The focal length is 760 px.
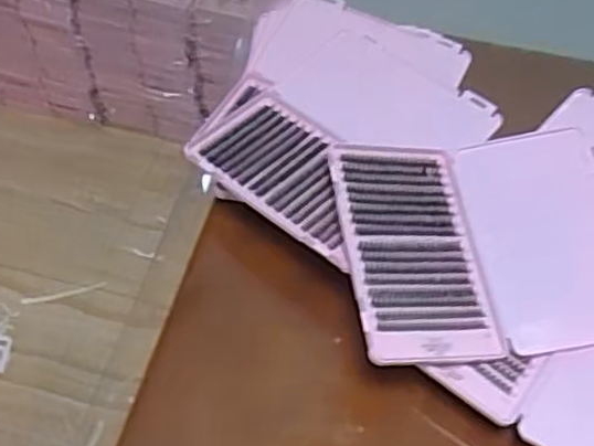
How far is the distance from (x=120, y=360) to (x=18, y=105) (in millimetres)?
727

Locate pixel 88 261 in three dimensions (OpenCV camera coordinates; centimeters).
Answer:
(-43.6, 8.0, 158.6)

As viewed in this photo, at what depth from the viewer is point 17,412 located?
55.20 inches

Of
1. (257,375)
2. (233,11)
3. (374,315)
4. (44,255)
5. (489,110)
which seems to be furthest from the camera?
(44,255)

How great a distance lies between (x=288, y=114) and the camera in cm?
66.2

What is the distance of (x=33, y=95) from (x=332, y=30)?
1.230m

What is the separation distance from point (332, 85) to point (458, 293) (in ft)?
0.797

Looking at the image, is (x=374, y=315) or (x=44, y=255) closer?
(x=374, y=315)

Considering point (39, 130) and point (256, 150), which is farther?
point (39, 130)

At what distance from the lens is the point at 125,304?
1531 millimetres

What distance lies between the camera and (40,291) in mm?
1549

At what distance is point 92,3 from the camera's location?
1460 millimetres

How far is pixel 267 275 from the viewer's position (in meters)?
0.667

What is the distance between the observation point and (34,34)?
1575mm

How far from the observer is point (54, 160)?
5.606ft

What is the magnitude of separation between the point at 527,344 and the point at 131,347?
105.7 cm

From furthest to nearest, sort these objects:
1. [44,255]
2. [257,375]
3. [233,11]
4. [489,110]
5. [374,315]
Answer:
1. [44,255]
2. [233,11]
3. [489,110]
4. [257,375]
5. [374,315]

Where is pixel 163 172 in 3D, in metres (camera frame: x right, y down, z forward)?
(-0.297, -0.112, 1.688)

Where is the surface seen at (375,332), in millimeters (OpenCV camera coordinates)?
(54, 75, 523)

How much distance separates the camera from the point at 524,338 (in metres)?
0.557

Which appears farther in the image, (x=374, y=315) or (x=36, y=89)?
(x=36, y=89)

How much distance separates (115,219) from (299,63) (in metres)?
1.020

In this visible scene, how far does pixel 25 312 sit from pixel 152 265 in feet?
0.869
